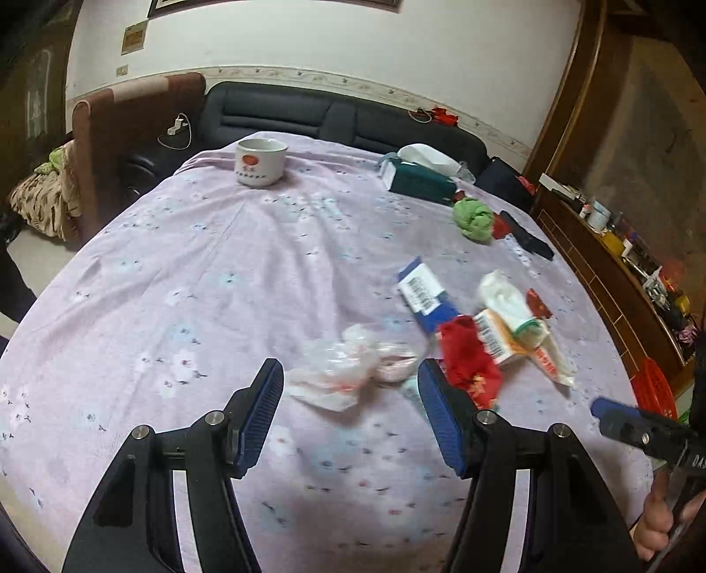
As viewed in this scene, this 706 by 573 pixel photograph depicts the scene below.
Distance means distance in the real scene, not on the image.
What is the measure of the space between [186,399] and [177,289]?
0.109 meters

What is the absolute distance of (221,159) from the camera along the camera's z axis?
0.401 m

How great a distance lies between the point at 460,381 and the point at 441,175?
46.2cm

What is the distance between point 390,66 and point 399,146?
588 mm

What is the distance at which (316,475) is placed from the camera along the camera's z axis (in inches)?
5.63

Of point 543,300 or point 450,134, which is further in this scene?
point 450,134

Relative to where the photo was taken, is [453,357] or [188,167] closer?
[453,357]

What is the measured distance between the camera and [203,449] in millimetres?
57

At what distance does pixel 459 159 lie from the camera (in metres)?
1.350

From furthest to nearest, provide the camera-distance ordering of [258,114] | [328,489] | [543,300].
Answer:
[258,114] → [543,300] → [328,489]

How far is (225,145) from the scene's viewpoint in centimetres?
127.7

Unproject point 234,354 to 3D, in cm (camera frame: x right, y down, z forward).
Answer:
(-8.9, 4.6, 18.9)

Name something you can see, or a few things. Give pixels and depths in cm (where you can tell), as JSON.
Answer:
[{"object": "crumpled clear plastic bag", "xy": [353, 372]}, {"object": "lilac floral tabletop", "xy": [199, 282], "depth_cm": 22.8}, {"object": "blue-and-white carton", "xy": [424, 295], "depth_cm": 24.9}, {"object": "orange cardboard box", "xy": [497, 337], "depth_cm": 19.1}, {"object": "white ceramic cup", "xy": [260, 161], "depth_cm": 35.5}]

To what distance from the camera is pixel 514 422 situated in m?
0.203

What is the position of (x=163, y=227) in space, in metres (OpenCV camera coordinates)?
(-0.229, -0.081, 0.265)

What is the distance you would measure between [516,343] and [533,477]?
184mm

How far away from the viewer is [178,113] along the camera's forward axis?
3.712ft

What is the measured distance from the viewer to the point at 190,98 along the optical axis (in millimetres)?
1161
